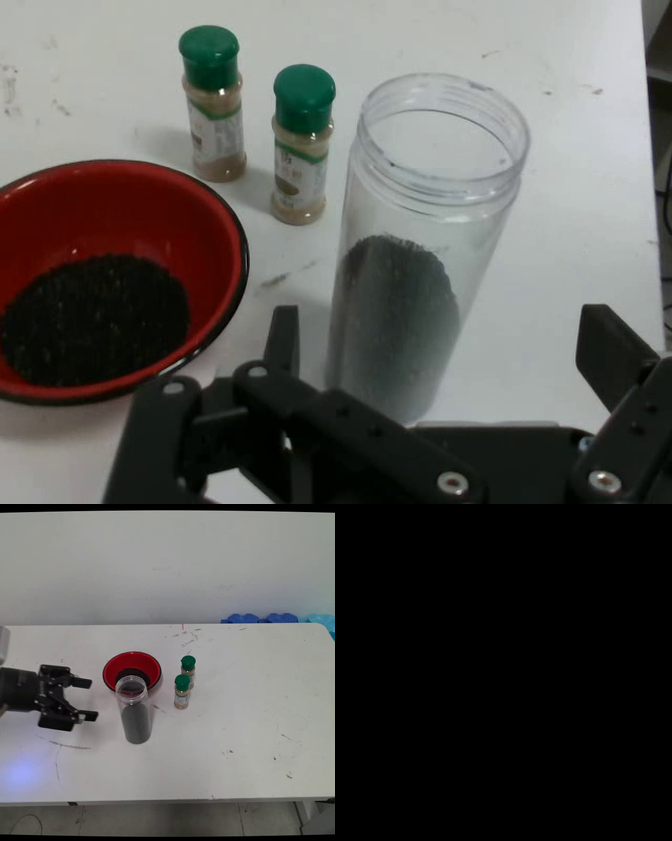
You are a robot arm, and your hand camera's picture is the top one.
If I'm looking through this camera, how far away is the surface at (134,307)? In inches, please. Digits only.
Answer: 14.3
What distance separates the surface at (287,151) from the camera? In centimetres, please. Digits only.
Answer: 38.7
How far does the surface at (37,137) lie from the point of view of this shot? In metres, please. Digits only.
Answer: 0.473
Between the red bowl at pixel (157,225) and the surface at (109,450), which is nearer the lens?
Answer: surface at (109,450)
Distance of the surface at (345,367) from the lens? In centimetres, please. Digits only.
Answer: 31.7
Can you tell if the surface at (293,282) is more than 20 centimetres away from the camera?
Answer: yes
